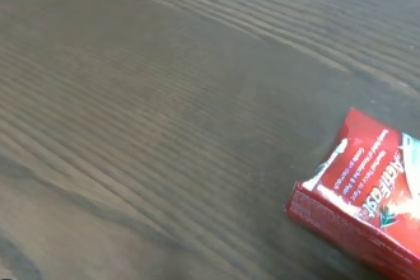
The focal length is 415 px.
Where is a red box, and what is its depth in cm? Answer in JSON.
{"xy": [392, 206], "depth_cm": 20.1}
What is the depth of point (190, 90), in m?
0.296
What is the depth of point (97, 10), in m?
0.355
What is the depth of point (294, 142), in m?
0.268
